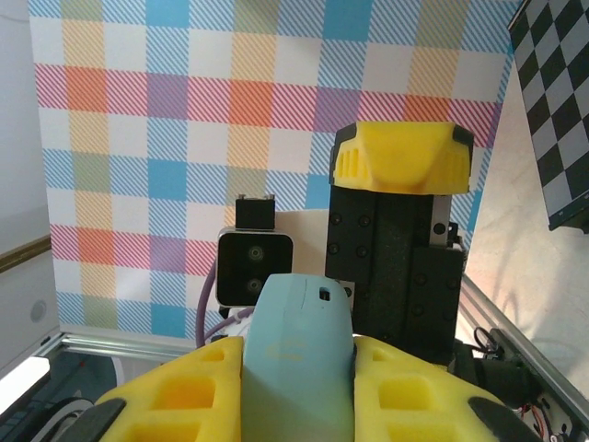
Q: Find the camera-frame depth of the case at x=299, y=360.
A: I'd estimate 75 millimetres.
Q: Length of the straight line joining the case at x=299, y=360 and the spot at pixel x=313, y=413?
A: The distance is about 10 millimetres.
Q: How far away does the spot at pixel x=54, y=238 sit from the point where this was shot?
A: 855 millimetres, roughly.
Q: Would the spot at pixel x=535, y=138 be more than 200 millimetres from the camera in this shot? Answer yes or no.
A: Yes
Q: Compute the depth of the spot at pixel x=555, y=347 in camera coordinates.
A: Roughly 452 millimetres from the viewpoint.
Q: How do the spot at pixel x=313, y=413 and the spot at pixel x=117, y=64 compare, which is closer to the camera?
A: The spot at pixel x=313, y=413 is closer.
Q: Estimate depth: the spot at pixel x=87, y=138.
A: Looks like 780 millimetres.
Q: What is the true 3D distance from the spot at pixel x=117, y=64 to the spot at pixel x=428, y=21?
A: About 618 millimetres apart.
